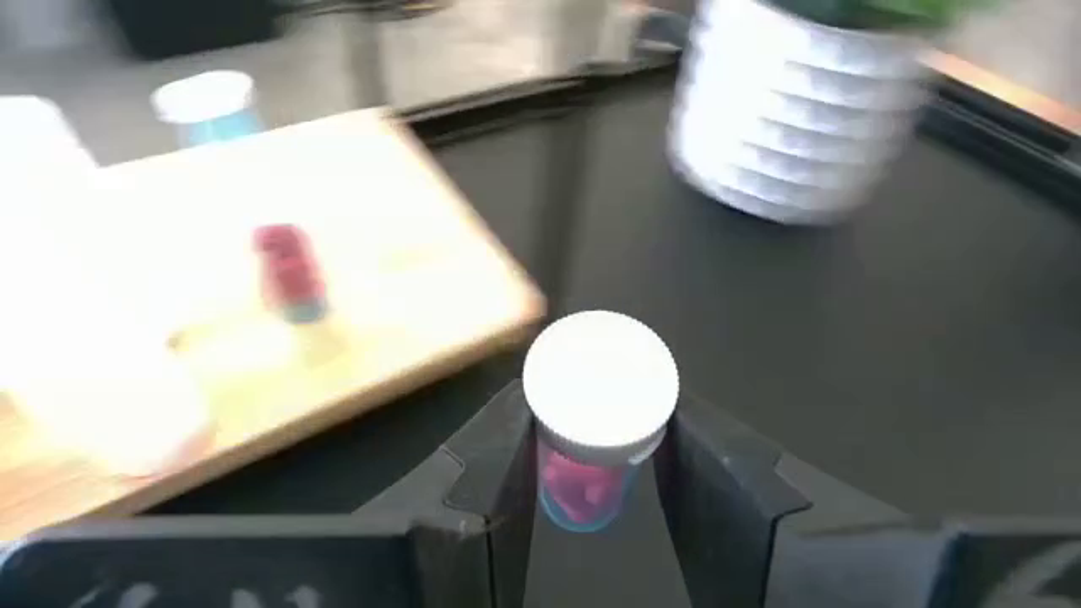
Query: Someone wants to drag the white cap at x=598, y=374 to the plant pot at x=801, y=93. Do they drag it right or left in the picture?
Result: right
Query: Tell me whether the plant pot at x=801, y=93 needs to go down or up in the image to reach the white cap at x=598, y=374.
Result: down
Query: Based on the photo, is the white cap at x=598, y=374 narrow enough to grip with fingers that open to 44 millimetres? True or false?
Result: true
